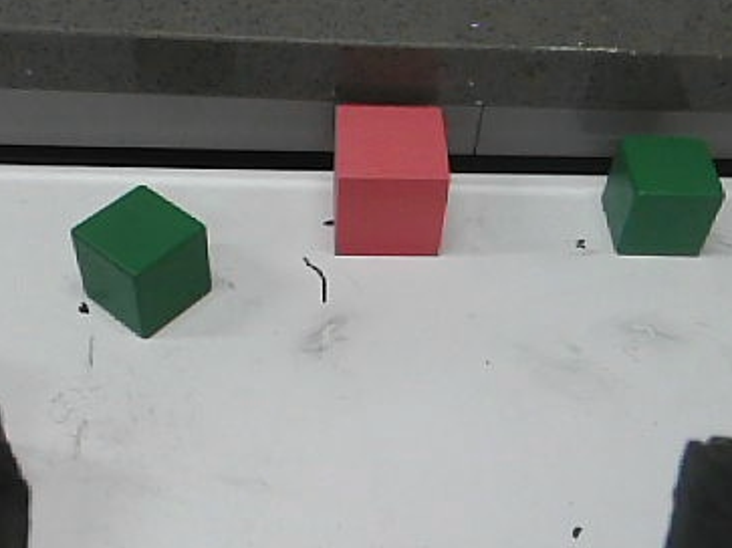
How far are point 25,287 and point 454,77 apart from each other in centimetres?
25.9

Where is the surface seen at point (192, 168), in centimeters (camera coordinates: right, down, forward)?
(-10.6, -6.5, 60.4)

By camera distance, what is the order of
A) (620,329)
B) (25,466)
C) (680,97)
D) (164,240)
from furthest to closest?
1. (680,97)
2. (620,329)
3. (164,240)
4. (25,466)

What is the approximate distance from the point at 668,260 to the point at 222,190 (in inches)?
10.28

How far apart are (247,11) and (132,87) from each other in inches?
3.03

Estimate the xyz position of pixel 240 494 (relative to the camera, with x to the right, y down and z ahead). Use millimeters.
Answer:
(-57, 100, 451)

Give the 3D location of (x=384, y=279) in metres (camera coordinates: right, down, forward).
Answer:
(0.010, 0.003, 0.544)

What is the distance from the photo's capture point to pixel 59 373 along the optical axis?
49.0 centimetres

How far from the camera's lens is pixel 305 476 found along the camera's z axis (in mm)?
458

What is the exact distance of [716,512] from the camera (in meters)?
0.097

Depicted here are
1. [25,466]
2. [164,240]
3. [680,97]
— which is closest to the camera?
[25,466]

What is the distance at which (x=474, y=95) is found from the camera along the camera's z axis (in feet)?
1.832

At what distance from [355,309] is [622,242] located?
0.157 m

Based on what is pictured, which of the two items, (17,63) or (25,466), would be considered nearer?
(25,466)

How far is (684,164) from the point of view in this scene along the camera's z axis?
1.789ft

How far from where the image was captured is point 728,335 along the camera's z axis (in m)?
0.528

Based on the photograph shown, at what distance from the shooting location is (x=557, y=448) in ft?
1.560

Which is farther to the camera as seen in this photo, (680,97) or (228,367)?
(680,97)

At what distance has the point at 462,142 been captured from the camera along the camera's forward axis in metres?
0.600

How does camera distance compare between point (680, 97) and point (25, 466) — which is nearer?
point (25, 466)

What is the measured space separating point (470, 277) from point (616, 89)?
0.135 metres

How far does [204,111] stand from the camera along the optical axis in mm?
577

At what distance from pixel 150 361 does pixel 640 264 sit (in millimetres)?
275
